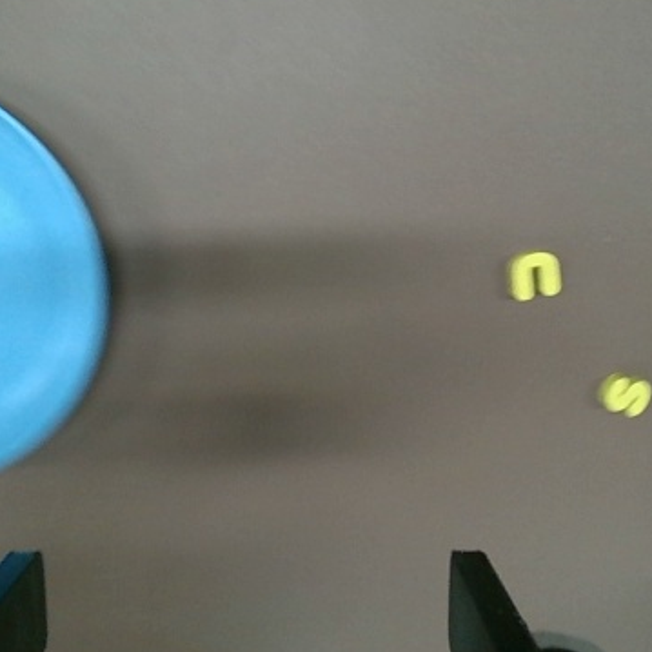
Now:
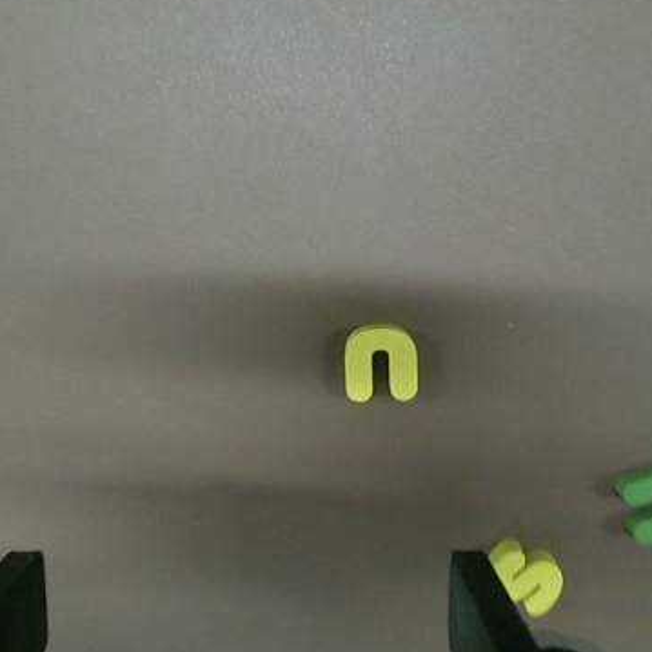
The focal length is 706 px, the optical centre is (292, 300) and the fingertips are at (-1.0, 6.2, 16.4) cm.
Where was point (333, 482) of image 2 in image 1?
[509, 355]
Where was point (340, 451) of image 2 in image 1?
[512, 334]
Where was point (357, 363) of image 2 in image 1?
[521, 276]
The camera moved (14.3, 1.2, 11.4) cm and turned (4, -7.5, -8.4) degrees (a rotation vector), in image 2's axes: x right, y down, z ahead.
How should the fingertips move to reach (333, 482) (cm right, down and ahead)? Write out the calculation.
In image 1: (509, 355)
Lens distortion: small
Corrected for the turn = (509, 355) rotated by (-4, 7.5, 8.4) degrees = (602, 449)
Shift in x = 602 - 333 = 269 px
Pixels from centre = 602 - 292 = 310 px
Depth = (focal length * move right - pixels from centre * move ahead) / shift = (706 * 14.3 - 310 * 11.4) / 269 = (10095.8 - 3534) / 269 = 6561.8 / 269 = 24.4 cm
Right of the camera = (x - centre x) * depth / focal length = (333 - 292) * 24.4 / 706 = 1.4 cm
Down from the camera = (y - centre y) * depth / focal length = (482 - 300) * 24.4 / 706 = 6.3 cm
From the fingertips = (right, down, depth) - fingertips = (1.4, 6.3, 24.4) - (-1.0, 6.2, 16.4) = (2.4, 0.1, 8.0) cm
Would the fingertips close on that exact spot? no
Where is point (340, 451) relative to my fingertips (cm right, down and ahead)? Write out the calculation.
In image 1: (512, 334)
Lens distortion: small
Corrected for the turn = (512, 334) rotated by (-4, 7.5, 8.4) degrees = (609, 427)
Shift in x = 609 - 340 = 269 px
Pixels from centre = 609 - 292 = 317 px
Depth = (focal length * move right - pixels from centre * move ahead) / shift = (706 * 14.3 - 317 * 11.4) / 269 = (10095.8 - 3613.8) / 269 = 6482 / 269 = 24.1 cm
Right of the camera = (x - centre x) * depth / focal length = (340 - 292) * 24.1 / 706 = 1.6 cm
Down from the camera = (y - centre y) * depth / focal length = (451 - 300) * 24.1 / 706 = 5.2 cm
From the fingertips = (right, down, depth) - fingertips = (1.6, 5.2, 24.1) - (-1.0, 6.2, 16.4) = (2.6, -1.0, 7.7) cm
Would the fingertips close on that exact spot? no
